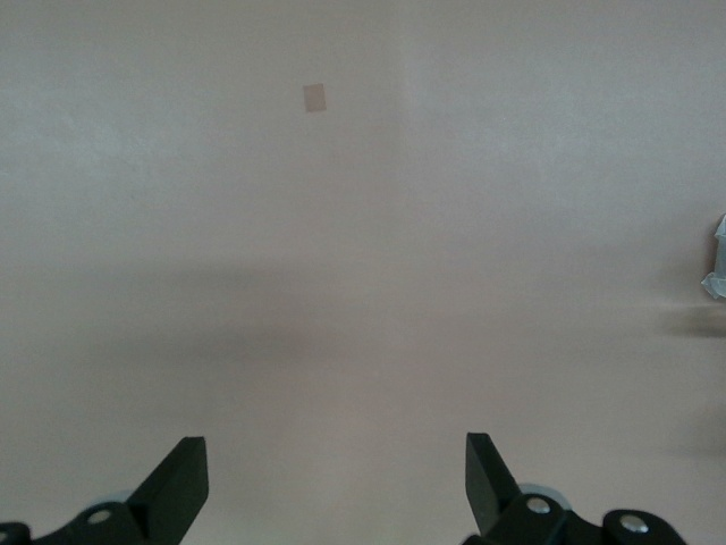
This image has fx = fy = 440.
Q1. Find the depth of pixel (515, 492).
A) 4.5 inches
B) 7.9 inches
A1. A)

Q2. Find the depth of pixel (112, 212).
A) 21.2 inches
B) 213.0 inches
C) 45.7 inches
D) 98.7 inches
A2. A)

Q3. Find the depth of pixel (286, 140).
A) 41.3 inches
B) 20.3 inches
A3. B)

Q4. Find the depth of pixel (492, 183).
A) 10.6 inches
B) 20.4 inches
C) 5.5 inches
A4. B)

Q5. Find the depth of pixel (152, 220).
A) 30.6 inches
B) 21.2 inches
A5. B)

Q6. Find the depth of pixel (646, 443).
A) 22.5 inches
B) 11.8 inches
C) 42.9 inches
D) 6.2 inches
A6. A)

